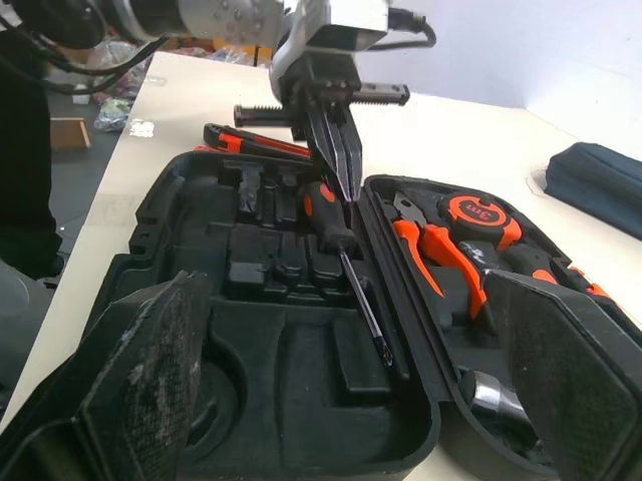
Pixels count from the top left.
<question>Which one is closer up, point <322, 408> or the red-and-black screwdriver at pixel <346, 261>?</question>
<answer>point <322, 408></answer>
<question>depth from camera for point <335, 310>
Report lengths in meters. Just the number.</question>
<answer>0.203</answer>
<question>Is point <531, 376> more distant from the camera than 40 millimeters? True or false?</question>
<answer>True.</answer>
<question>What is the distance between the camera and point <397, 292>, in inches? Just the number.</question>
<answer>8.3</answer>
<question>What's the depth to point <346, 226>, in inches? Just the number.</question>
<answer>10.0</answer>
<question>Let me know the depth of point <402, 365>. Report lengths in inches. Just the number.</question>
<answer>7.0</answer>
